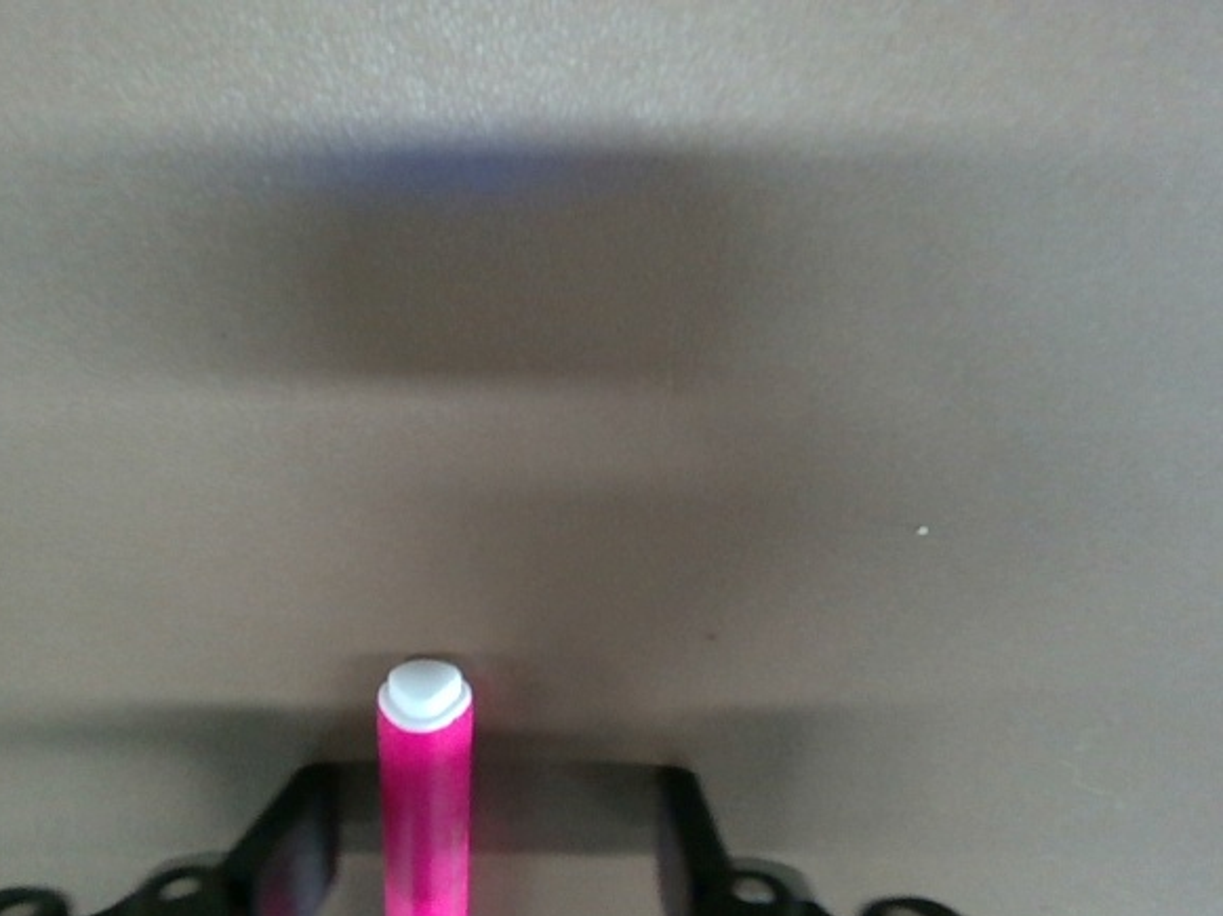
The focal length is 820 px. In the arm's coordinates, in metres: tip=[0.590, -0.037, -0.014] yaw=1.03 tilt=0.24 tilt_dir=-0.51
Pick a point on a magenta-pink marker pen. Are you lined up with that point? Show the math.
Magenta-pink marker pen: pixel (424, 843)
Going straight down, the gripper lands at: (501, 805)
Error right in the image: about -0.012 m
Error up in the image: about 0.009 m, after correcting for the viewing angle (in raw pixels, the point is below the landing spot)
Image right, in the arm's axes = (cos(yaw), sin(yaw)) = (cos(1.03), sin(1.03)) = (0.515, 0.857)
Image up, in the arm's axes = (-sin(yaw), cos(yaw)) = (-0.857, 0.515)
Move = error right * image right + error up * image up = -0.012 * (0.515, 0.857) + 0.009 * (-0.857, 0.515) = (-0.014, -0.006) m
Target = tip + move = (0.590, -0.037) + (-0.014, -0.006) = (0.576, -0.043) m
Length of the move = sqrt((-0.014)^2 + (-0.006)^2) = 0.015 m
Lined up (within 0.02 m)? 0.015 < 0.02, so yes
